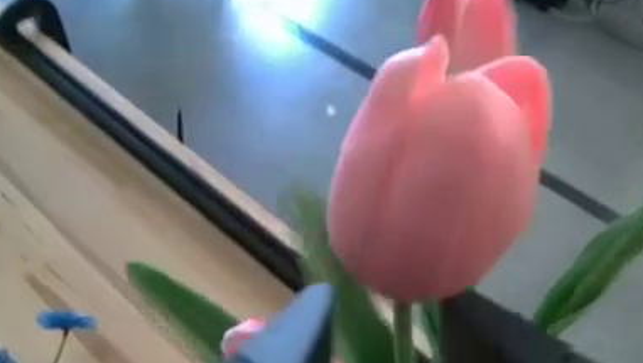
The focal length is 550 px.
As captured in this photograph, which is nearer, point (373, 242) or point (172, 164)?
point (373, 242)

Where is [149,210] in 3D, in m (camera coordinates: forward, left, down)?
(0.494, 0.153, 0.026)

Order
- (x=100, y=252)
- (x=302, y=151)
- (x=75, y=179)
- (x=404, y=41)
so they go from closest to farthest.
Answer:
(x=100, y=252) < (x=75, y=179) < (x=302, y=151) < (x=404, y=41)

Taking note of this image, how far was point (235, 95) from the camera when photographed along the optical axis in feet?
6.92

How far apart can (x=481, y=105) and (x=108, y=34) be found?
248.1cm

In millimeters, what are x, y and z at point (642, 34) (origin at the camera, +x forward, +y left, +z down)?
(2686, -1595, -729)

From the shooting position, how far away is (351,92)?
218.7 cm

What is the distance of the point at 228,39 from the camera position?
236.3cm

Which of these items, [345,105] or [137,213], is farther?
[345,105]

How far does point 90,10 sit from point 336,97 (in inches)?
45.48

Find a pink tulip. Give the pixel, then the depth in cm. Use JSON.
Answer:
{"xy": [441, 169], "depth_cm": 8.0}

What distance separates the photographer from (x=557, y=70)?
2.42 meters

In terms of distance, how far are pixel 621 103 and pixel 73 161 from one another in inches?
92.50

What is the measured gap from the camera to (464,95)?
8.0 cm

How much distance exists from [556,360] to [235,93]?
2.11m

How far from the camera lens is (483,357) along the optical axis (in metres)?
0.08

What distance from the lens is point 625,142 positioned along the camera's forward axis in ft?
6.94

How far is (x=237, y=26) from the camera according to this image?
8.000 feet
